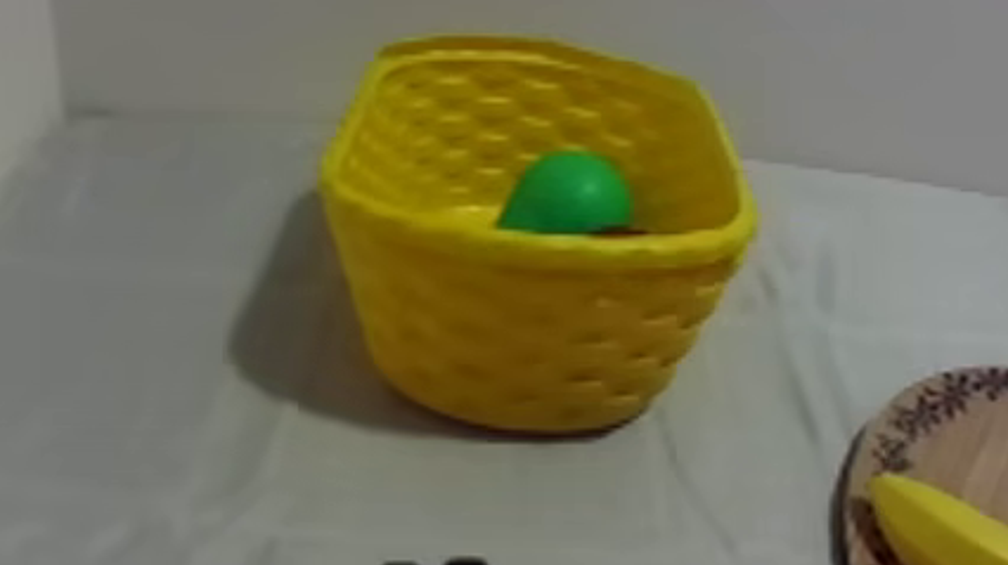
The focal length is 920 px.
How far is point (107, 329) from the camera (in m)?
0.473
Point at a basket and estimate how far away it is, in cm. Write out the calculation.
Position in the image: (531, 327)
Endpoints: (323, 183), (723, 288)
Span in pixels = sqrt((723 - 323)**2 + (288 - 183)**2) = 414 px
True span ~ 16.6 cm
Distance = focal length * true span / span in pixels = 920 * 16.6 / 414 = 36.9 cm
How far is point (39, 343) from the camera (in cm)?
46.5
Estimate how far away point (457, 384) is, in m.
0.388
